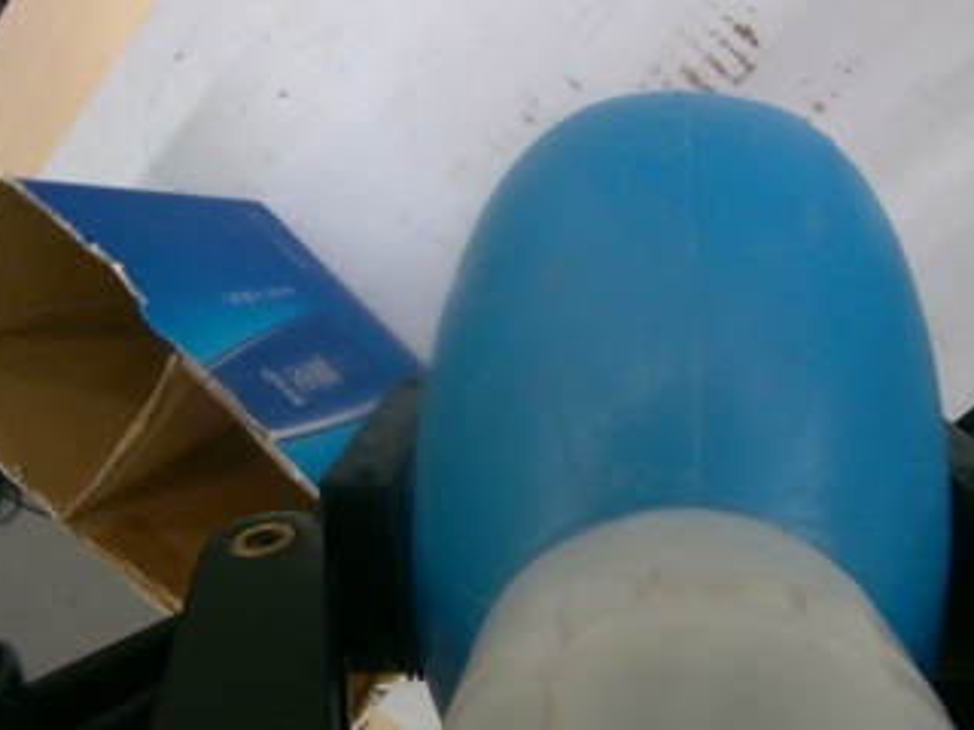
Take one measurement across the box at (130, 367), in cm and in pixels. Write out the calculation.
Real span: about 18.8 cm
Edges: (21, 486), (270, 215)
Span in the image = sqrt((270 - 21)^2 + (486 - 215)^2) = 368 px
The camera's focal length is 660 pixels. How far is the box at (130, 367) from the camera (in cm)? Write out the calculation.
Distance = focal length * real span / span in the image = 660 * 18.8 / 368 = 33.7 cm
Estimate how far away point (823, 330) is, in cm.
7.1
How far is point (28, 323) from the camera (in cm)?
32.2
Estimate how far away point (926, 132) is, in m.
0.35
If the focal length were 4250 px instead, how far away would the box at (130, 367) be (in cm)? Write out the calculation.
Distance = focal length * real span / span in the image = 4250 * 18.8 / 368 = 217.1 cm
